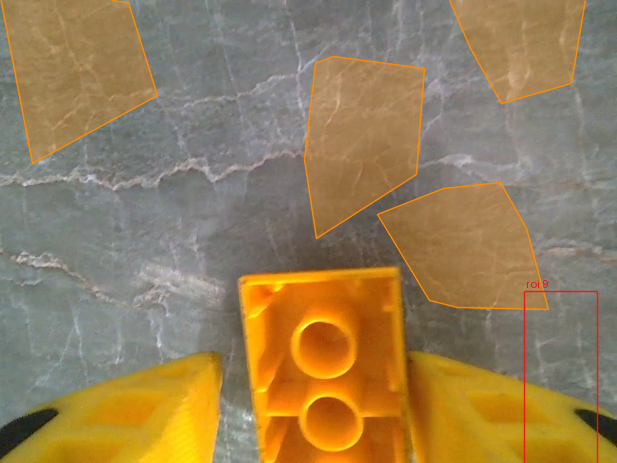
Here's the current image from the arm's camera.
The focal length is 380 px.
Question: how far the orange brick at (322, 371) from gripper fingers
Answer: 0.012 metres

